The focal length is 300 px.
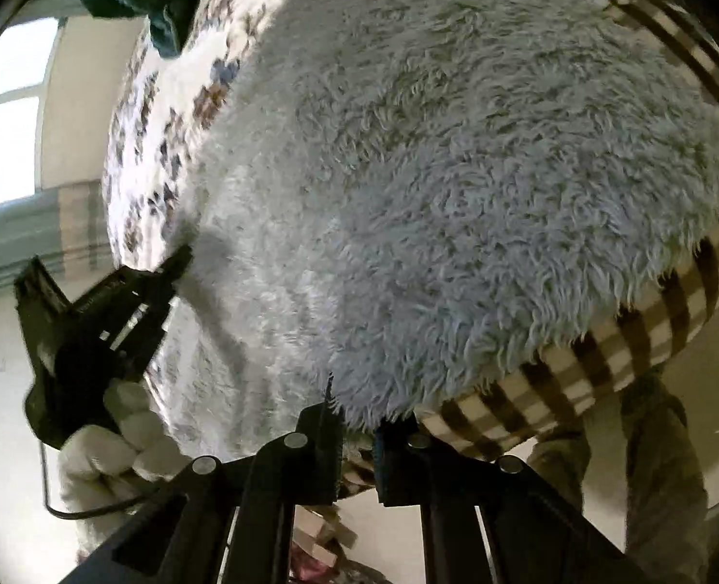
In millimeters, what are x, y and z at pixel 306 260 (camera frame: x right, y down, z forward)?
(-21, -13, 116)

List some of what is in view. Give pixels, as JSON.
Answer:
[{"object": "window", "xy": [6, 118]}]

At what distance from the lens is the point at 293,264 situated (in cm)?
12.2

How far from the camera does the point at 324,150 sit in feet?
0.343

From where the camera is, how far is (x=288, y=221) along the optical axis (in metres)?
0.122

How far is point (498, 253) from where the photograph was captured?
0.072 metres

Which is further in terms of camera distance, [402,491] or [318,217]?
[318,217]

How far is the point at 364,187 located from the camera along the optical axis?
98 millimetres

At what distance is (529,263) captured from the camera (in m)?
0.066

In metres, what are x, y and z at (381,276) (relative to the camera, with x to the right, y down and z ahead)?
(0.007, -0.005, 0.094)

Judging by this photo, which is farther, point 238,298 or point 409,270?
point 238,298

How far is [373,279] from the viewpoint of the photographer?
0.313 feet

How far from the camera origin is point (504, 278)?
2.78 inches

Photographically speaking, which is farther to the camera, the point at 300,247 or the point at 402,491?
the point at 300,247

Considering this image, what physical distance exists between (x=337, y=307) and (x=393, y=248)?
3.0 centimetres

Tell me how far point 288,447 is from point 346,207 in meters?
0.080

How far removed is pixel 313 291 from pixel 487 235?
0.221 ft

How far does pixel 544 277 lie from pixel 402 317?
0.043 metres
